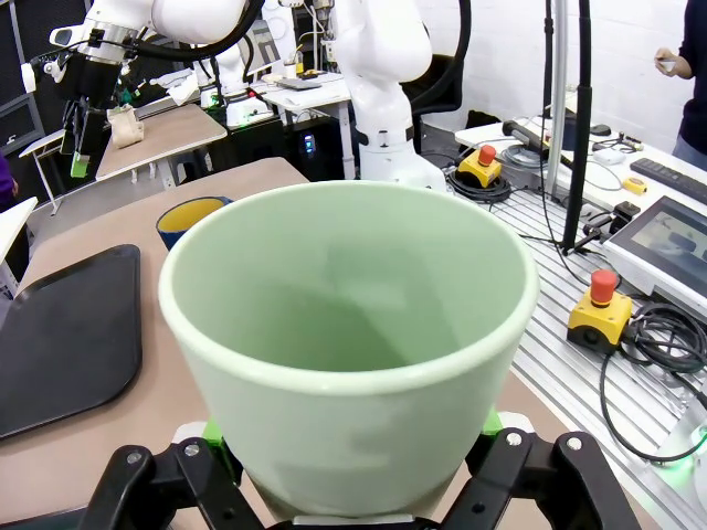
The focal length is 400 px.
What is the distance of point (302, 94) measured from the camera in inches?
71.99

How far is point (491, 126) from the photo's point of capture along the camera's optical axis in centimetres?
114.8

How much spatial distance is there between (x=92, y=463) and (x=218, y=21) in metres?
0.520

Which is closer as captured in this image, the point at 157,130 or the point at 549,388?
the point at 549,388

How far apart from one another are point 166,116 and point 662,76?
282.6 centimetres

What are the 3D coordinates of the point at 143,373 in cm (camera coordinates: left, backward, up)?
(22.0, -37.3, -10.7)

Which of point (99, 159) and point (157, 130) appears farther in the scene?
point (99, 159)

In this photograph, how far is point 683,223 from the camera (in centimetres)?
62.4

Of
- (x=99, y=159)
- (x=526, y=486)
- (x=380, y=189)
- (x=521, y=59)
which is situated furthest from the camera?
(x=99, y=159)

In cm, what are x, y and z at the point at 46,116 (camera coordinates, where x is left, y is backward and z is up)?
(320.2, -308.6, 163.6)

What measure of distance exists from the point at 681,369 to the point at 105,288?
0.816 meters

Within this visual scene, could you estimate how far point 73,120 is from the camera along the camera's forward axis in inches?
17.64

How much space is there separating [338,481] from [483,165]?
2.950 feet

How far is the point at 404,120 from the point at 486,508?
0.740 metres

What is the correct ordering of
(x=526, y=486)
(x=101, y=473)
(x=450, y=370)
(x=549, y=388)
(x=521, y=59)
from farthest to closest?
(x=521, y=59), (x=549, y=388), (x=101, y=473), (x=526, y=486), (x=450, y=370)

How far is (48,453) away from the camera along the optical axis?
28.8 centimetres

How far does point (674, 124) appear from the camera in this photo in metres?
1.522

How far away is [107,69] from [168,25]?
9.9 cm

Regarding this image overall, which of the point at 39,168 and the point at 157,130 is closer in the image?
the point at 157,130

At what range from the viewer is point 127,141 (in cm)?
168.4

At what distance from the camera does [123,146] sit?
169.4 centimetres

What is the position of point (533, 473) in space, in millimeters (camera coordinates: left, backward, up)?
(-48, -90, -53)

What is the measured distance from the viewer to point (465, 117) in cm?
297.2
